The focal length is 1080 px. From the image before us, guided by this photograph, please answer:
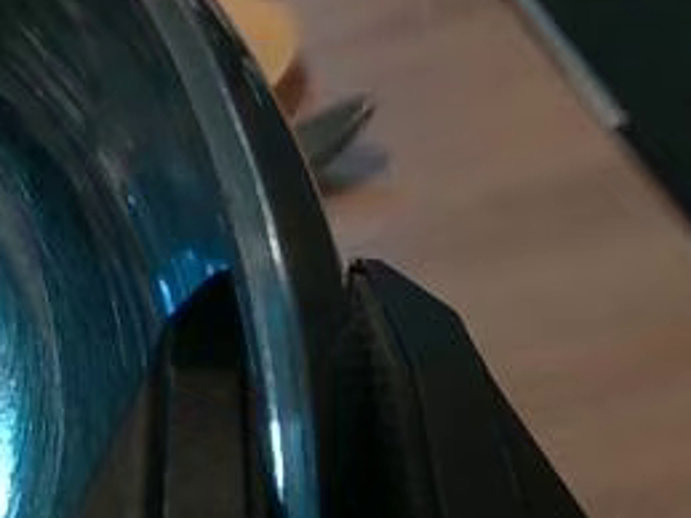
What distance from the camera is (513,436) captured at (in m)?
0.078

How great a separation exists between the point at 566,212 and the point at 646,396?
9.4cm

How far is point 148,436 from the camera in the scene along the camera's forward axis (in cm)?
7.5

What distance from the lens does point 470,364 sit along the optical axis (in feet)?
0.270

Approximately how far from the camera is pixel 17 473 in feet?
0.398

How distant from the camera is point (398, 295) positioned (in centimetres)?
8.7

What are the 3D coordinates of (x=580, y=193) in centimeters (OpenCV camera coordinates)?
(8.1, -2.4, 39.3)

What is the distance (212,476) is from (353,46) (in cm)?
47.9

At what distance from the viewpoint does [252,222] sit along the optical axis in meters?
0.080

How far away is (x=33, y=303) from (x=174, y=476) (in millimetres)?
57

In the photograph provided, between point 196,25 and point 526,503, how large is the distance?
1.63 inches

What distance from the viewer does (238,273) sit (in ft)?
0.262

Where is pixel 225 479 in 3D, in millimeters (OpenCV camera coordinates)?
(-8, 15, 73)

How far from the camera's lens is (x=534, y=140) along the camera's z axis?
1.406 feet

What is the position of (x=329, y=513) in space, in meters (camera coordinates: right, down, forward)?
(-0.001, 0.018, 0.078)

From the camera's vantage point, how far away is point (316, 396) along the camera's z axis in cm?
8.0
